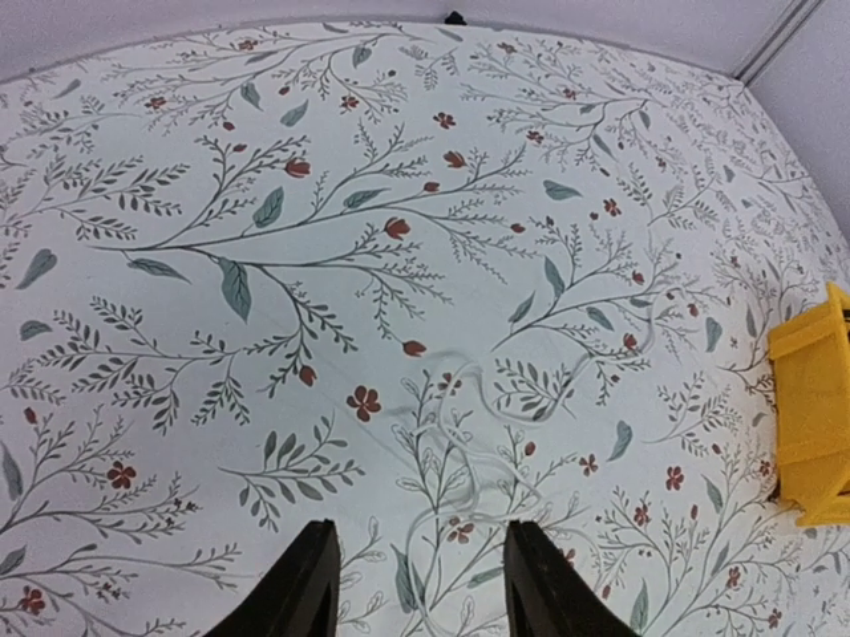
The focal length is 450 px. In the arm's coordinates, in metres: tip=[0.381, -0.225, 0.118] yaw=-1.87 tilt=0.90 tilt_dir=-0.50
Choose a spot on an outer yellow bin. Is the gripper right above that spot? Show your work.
Outer yellow bin: pixel (810, 348)
Spot straight below the gripper: (362, 523)
Offset right in the picture ≈ 0.328 m
Offset up in the picture ≈ 0.090 m
Picture right, in the arm's axes = (cos(yaw), sin(yaw)) = (cos(-1.87), sin(-1.87)) = (-0.295, -0.956)
Picture up, in the arm's axes = (-sin(yaw), cos(yaw)) = (0.956, -0.295)
Move = offset right × picture right + offset up × picture up = 0.328 × (-0.295, -0.956) + 0.090 × (0.956, -0.295) = (-0.011, -0.340) m
Target = tip + move = (0.381, -0.225) + (-0.011, -0.340) = (0.370, -0.565) m
Length of the move = √((-0.011)² + (-0.340)²) = 0.340 m
Lined up (within 0.02 m)? 0.340 ≥ 0.02, so no
